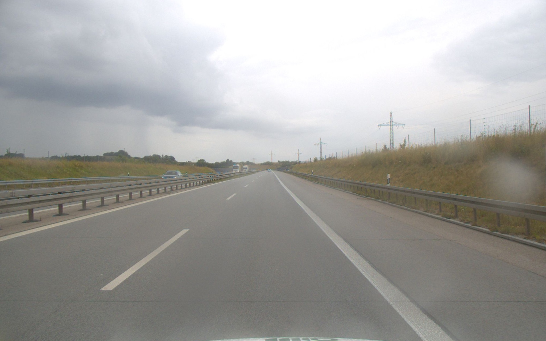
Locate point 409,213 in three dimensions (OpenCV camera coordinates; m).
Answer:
(4.81, 1.59, 16.73)

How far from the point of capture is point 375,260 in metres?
7.78

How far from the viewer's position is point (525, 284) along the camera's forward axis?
629 cm

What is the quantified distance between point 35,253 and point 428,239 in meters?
7.99

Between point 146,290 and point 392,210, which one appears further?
point 392,210

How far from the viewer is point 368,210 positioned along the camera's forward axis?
17.6 metres

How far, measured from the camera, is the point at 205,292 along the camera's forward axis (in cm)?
575

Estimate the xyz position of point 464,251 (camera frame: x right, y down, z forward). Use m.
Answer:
(3.58, 1.52, 8.79)

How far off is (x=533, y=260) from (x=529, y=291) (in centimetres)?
243

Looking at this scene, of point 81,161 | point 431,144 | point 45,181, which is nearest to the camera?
point 431,144

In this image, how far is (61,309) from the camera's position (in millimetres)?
5021

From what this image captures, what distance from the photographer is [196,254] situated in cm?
838

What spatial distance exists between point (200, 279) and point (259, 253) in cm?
211

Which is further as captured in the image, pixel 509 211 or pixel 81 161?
pixel 81 161

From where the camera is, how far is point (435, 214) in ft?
51.4

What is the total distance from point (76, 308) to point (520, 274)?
20.2 ft

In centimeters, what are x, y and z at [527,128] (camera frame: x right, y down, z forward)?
(1008, -151, 1849)

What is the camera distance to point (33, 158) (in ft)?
164

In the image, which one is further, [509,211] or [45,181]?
[45,181]

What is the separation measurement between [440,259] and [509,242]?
299 centimetres

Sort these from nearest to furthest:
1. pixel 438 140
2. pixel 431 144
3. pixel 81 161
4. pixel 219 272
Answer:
pixel 219 272 → pixel 431 144 → pixel 438 140 → pixel 81 161

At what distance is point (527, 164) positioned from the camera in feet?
51.7

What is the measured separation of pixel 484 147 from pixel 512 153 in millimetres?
2931
